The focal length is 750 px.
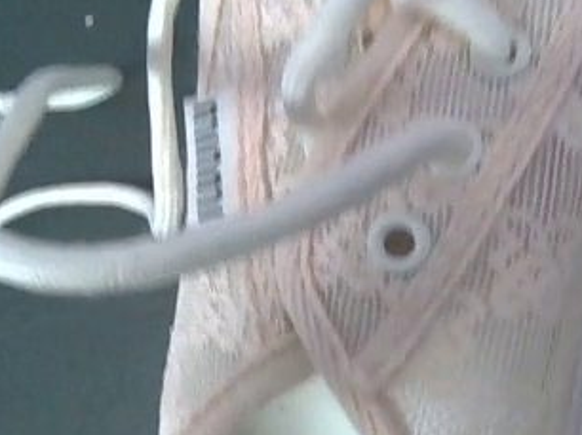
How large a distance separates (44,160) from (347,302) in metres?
0.15

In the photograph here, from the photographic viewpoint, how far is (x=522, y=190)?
0.336ft

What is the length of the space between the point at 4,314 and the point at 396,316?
0.17m

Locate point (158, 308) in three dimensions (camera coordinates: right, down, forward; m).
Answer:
(-0.035, 0.025, 0.206)

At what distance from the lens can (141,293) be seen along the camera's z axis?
20.9cm

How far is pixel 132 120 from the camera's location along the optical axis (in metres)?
0.21

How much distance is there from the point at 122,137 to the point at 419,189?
0.13 metres

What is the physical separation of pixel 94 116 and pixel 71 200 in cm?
2.4

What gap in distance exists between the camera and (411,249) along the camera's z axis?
0.10 m

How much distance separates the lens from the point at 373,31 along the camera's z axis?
0.11 m

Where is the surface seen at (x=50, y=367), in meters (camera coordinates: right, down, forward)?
(-0.070, 0.045, 0.225)

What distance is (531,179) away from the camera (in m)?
0.10

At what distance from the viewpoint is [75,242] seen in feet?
0.72

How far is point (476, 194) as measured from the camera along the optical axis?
10.3 centimetres

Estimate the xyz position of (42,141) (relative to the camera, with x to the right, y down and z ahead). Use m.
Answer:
(-0.071, -0.021, 0.227)

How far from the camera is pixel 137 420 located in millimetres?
209
